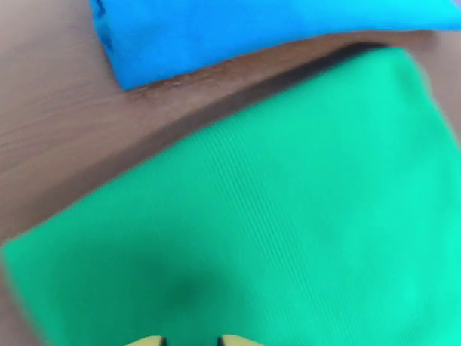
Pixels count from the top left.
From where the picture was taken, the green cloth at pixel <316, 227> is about 11.8 centimetres away.
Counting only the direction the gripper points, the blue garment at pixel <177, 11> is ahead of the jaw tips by 6.5 centimetres.
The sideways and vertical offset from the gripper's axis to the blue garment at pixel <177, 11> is 1.0 centimetres to the left and 9.3 centimetres up.
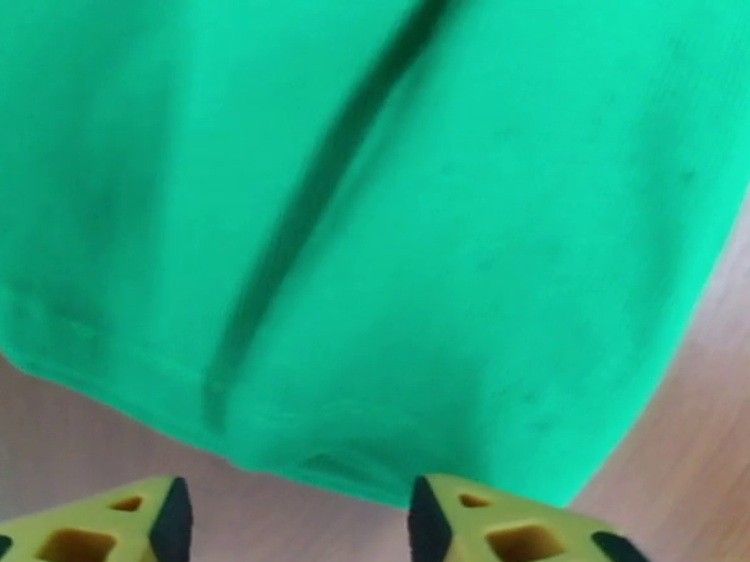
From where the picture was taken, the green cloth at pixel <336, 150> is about 9.4 centimetres away.
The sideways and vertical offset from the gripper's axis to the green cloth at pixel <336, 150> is 0.2 centimetres to the right and 5.3 centimetres up.
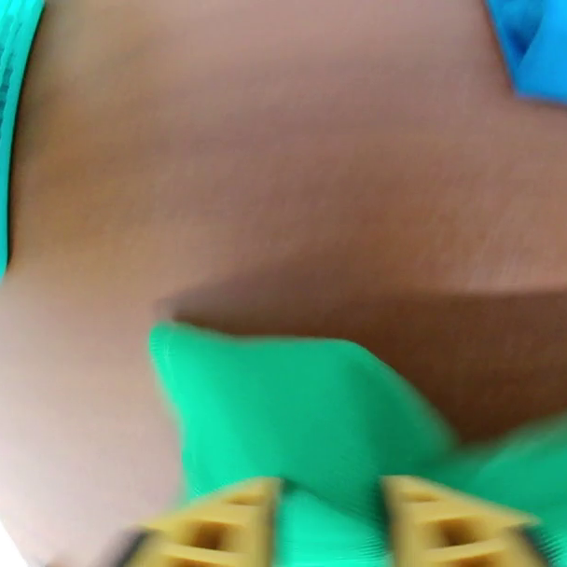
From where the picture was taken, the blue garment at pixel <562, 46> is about 8.2 centimetres away.
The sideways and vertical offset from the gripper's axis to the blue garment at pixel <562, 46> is 6.4 centimetres to the right and 11.1 centimetres up.
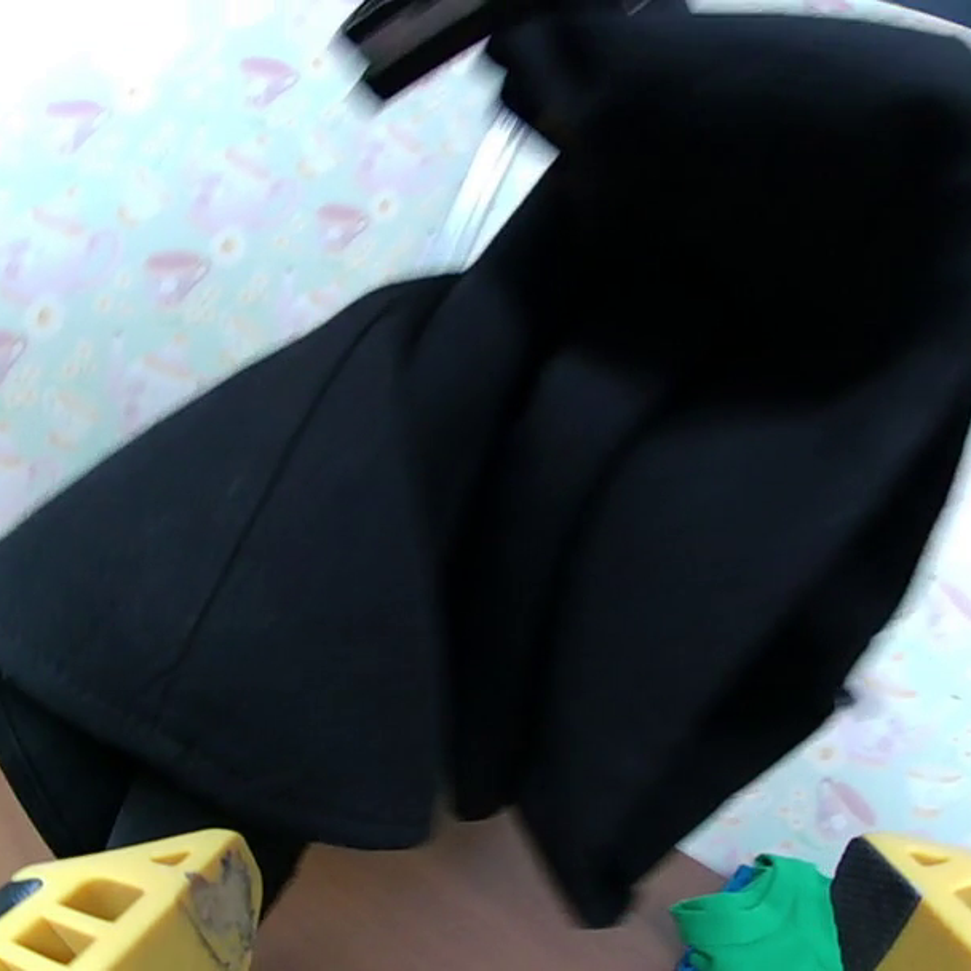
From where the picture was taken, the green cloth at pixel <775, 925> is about 36.7 centimetres away.
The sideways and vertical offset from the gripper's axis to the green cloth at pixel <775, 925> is 13.6 centimetres to the right and 31.1 centimetres down.
